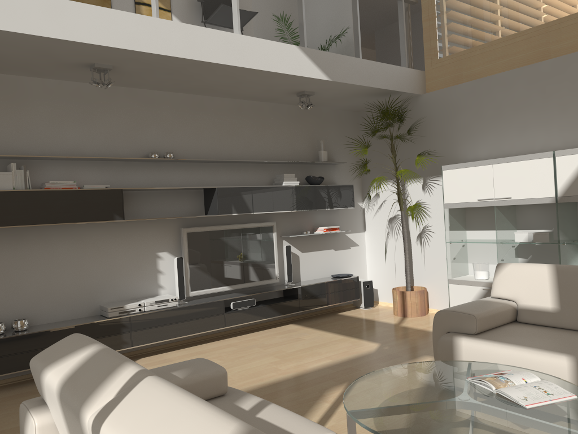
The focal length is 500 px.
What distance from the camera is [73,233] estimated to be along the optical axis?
4715mm

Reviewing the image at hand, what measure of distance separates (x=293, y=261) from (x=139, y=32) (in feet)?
10.8

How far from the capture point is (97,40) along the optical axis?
3.83 m

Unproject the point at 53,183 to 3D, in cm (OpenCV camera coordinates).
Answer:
(-206, -29, 438)

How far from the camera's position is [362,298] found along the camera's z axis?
664 centimetres

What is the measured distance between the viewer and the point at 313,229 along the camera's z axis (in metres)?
6.51

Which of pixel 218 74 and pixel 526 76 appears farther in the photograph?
pixel 526 76

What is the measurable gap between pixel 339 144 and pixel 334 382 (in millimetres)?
3742

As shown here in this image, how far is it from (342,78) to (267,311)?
270 centimetres

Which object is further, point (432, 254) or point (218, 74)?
point (432, 254)

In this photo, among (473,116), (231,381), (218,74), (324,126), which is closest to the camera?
(231,381)

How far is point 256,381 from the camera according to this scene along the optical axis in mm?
4011

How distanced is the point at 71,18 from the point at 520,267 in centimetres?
384

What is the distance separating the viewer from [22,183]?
13.9ft

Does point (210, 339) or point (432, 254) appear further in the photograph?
point (432, 254)

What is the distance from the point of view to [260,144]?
19.8 feet

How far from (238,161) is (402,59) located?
2405 millimetres

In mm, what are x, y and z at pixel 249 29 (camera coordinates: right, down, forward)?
(-470, -2243, 5999)

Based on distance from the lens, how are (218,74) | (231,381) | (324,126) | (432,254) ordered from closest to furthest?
(231,381), (218,74), (432,254), (324,126)

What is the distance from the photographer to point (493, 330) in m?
3.51

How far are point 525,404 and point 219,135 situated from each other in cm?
427

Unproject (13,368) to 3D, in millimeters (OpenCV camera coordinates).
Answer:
(-2264, 1247, 4119)

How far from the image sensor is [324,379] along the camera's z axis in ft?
13.0
